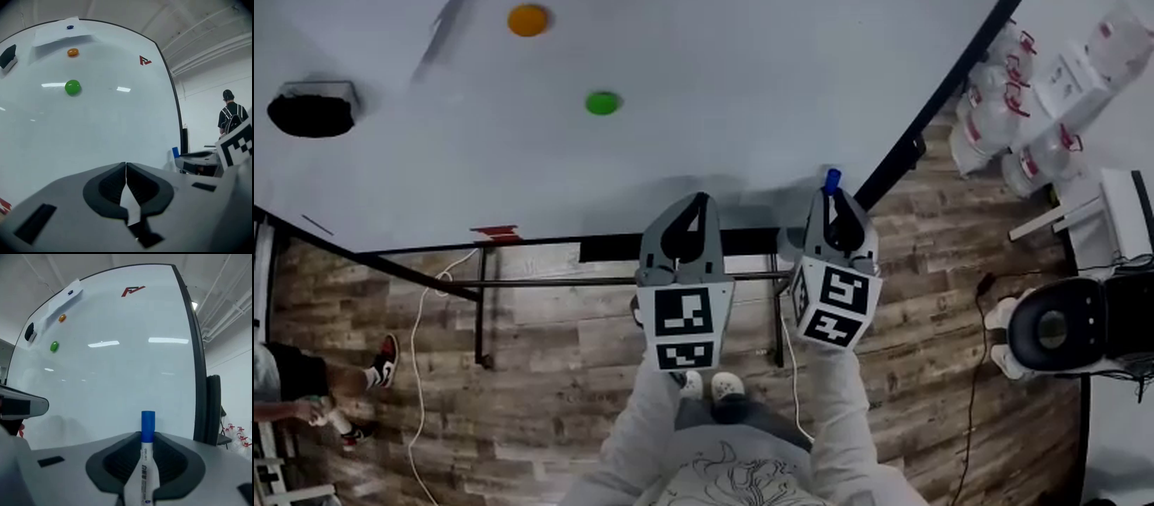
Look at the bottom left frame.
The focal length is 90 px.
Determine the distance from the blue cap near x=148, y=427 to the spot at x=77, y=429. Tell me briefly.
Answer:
roughly 14.0 cm
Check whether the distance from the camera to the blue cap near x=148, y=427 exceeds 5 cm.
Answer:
yes
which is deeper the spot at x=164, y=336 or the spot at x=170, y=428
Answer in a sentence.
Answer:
The spot at x=164, y=336, it's more distant.
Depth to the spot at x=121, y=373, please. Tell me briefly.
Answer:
15.2 cm from the camera.
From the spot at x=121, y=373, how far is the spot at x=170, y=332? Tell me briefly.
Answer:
Somewhere around 11.7 cm.
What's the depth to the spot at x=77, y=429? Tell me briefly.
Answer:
Approximately 15.7 cm.
